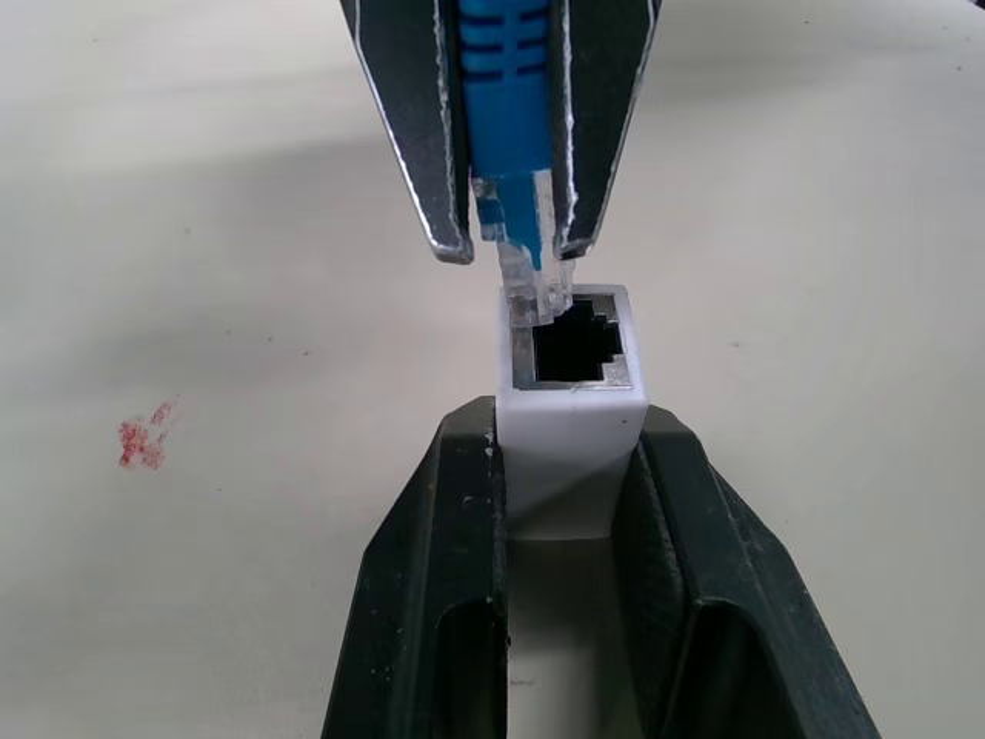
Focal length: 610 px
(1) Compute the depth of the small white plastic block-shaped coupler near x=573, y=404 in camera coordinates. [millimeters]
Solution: 72 mm
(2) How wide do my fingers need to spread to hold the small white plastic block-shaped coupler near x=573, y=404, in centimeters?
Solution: 1.8 cm
